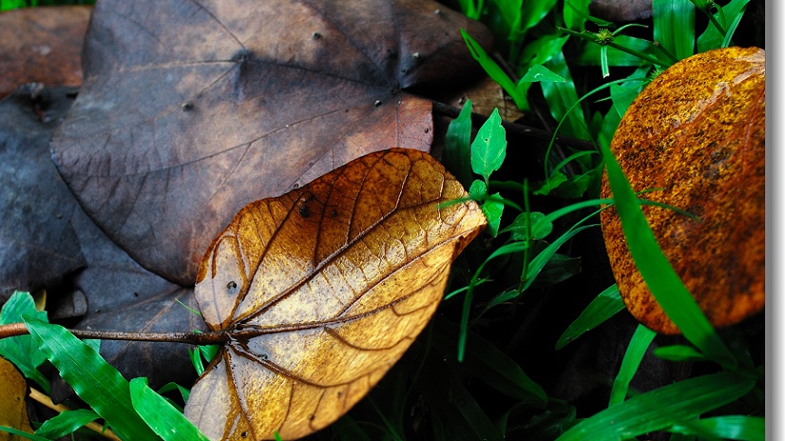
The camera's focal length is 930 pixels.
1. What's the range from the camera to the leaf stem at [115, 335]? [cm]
28.1 cm
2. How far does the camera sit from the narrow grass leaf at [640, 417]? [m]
0.246 m
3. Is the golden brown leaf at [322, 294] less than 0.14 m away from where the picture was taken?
no
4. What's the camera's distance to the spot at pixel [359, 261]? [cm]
25.8 cm
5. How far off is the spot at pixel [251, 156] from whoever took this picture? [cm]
29.8 cm
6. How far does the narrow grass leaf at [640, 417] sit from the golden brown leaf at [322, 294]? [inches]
3.6 in
